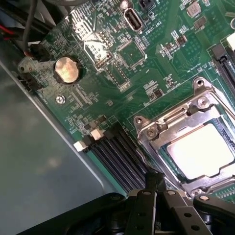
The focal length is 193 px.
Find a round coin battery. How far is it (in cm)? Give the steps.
Pixel: (65, 68)
Edge pixels: (59, 58), (76, 80)
Span in pixels = √((76 - 59)² + (80 - 58)²) = 28 px
True span ≈ 2.1 cm
Depth = focal length · true span / span in pixels = 193 · 2.1 / 28 = 14.5 cm
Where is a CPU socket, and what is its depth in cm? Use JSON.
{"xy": [198, 110], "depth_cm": 14.5}
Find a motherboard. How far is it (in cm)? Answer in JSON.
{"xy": [130, 68], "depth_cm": 14.8}
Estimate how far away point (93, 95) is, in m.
0.161
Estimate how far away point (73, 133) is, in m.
0.178
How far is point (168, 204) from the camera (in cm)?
9.6
